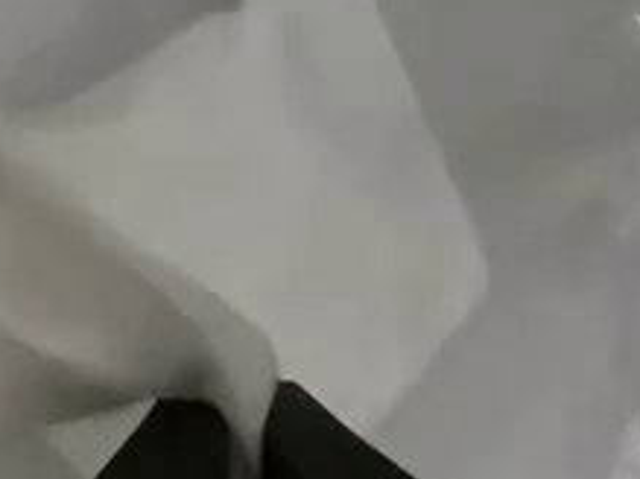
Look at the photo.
distance camera point (466, 436)
Answer: about 316 mm
Give me the range from the camera to point (393, 424).
Answer: about 302 mm
How far off is point (577, 451) from whoever took this picture?
Answer: about 339 mm
How far does point (387, 77) lie from the point of view of this shot?
Answer: about 315 mm
What is the depth value of point (545, 433)?
Answer: about 333 mm
So is point (419, 156) further from the camera than 100 mm, would you say? (Y/N)
Answer: Y
Tell me the distance from the camera to point (393, 118).
Answer: about 315 mm
